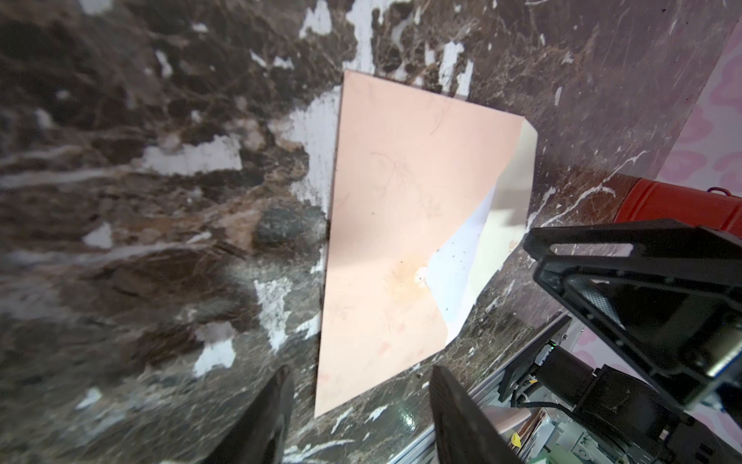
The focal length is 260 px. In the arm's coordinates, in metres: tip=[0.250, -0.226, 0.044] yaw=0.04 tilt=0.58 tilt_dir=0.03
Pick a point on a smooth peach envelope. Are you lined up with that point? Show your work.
Smooth peach envelope: at (431, 190)
Where the gripper would land: (313, 314)
Gap right in the image ~ 0.068 m
Gap up in the image ~ 0.044 m
Image right, in the arm's axes = (cos(yaw), sin(yaw)) = (cos(0.04), sin(0.04)) = (0.999, 0.040)
Image up, in the arm's axes = (-sin(yaw), cos(yaw)) = (-0.040, 0.999)
Move = gap right * image right + gap up * image up = 0.068 * (0.999, 0.040) + 0.044 * (-0.040, 0.999) = (0.066, 0.047) m
Target = tip + move = (0.250, -0.226) + (0.066, 0.047) = (0.316, -0.179) m
Distance to move = sqrt(0.066**2 + 0.047**2) = 0.081 m
Lined up (within 0.02 m)? 0.081 >= 0.02, so no
